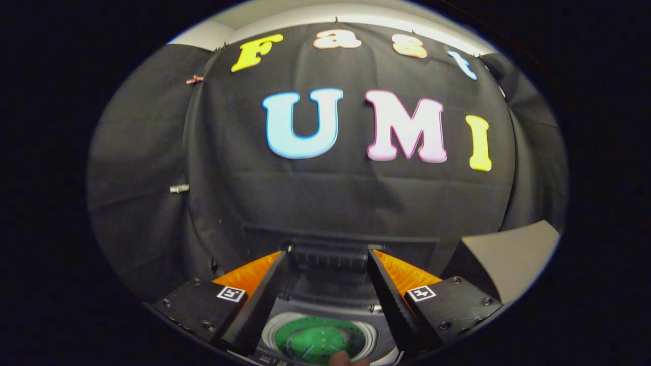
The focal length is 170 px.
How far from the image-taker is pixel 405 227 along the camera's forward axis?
62.5 centimetres

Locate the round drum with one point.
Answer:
(320, 338)

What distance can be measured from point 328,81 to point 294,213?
63.9 cm

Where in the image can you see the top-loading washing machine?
[325, 305]

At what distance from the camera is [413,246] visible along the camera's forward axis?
22.9 centimetres

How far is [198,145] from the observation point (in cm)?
62.1

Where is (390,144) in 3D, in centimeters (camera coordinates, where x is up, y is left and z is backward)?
(19.6, -22.6, -57.1)

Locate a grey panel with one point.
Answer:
[508,254]

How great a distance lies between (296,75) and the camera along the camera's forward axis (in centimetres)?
54.4

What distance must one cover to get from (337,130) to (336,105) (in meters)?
0.122

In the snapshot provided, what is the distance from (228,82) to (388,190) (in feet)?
3.255

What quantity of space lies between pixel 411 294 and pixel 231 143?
2.587 ft

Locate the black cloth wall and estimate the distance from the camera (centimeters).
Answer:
[325,203], 63.5 centimeters

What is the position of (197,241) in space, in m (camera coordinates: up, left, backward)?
(-0.345, 0.778, -0.701)

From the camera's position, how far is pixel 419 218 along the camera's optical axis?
61.3 cm

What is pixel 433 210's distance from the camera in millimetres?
602

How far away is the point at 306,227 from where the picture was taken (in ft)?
2.173

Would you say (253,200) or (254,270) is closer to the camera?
(254,270)

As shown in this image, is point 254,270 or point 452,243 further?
point 452,243

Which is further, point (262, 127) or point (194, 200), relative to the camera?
point (194, 200)

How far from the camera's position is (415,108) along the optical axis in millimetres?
530
